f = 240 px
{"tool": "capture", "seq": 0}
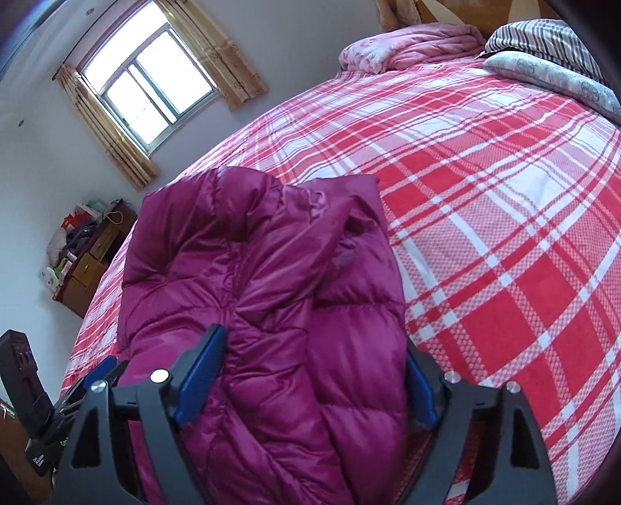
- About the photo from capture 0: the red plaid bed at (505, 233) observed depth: 109 millimeters
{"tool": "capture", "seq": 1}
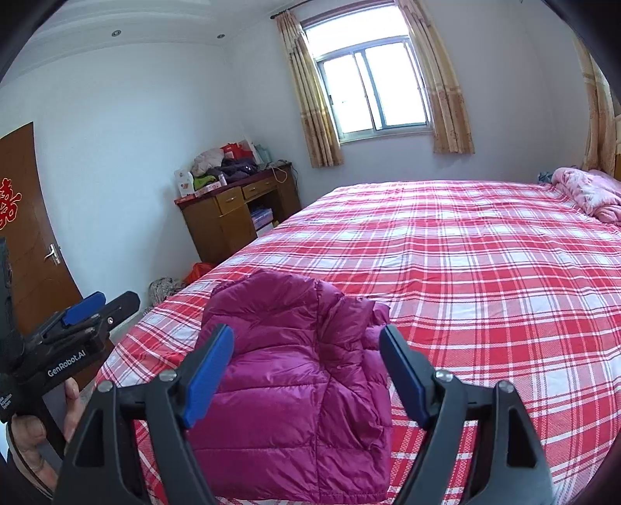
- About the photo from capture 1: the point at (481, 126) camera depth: 1313 millimeters
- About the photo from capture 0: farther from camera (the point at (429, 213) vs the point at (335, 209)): The point at (429, 213)
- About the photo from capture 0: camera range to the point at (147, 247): 147 millimeters
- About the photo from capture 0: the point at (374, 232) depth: 127 millimeters
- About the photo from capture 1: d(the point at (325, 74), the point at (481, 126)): 1608 millimeters
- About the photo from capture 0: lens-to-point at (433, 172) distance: 179 millimeters
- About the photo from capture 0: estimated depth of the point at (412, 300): 123 millimeters
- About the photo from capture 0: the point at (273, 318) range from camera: 107 millimeters
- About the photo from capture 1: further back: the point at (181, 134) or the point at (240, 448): The point at (181, 134)
